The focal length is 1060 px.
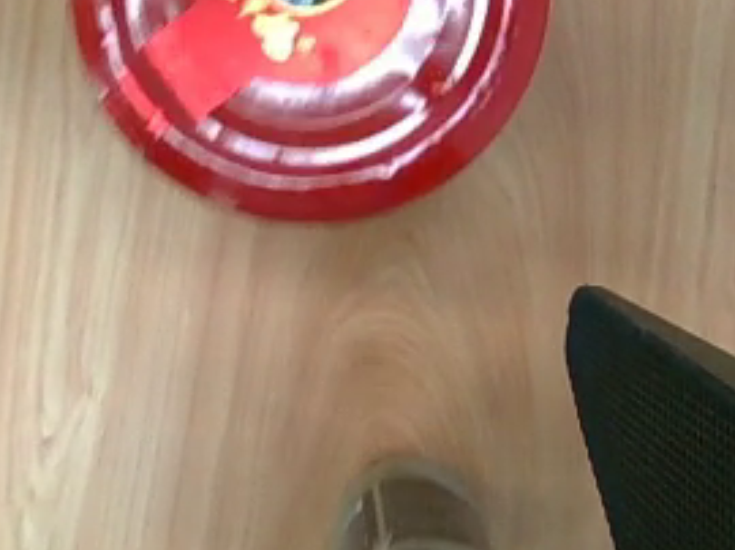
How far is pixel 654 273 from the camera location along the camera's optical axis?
0.923ft

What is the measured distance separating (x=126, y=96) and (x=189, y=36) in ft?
0.039

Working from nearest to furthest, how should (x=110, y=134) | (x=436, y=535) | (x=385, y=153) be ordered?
(x=385, y=153), (x=436, y=535), (x=110, y=134)

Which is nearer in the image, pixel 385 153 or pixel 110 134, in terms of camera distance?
pixel 385 153

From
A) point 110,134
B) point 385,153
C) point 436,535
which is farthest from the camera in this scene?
point 110,134

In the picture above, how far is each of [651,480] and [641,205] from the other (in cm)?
16.4

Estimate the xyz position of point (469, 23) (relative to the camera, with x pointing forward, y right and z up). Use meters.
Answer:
(0.139, 0.013, 0.033)

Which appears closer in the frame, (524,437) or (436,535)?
(436,535)

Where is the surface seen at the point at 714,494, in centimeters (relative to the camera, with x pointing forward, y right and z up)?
(10.9, 3.3, -2.1)

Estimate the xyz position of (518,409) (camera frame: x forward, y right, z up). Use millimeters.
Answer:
(284, 38, -34)

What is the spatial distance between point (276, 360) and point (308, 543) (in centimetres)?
4.9

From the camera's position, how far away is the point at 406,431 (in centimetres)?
28.3

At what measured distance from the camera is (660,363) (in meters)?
0.122

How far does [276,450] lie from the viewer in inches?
11.13

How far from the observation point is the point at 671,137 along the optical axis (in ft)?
0.912

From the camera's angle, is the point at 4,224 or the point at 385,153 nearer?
the point at 385,153

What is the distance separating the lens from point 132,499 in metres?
0.283

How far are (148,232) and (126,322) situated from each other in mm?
25

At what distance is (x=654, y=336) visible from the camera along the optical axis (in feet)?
0.409

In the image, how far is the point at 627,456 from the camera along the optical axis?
5.23 inches

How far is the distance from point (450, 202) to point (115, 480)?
0.378 ft

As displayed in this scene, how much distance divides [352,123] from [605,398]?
48 mm

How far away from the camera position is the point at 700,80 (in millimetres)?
277
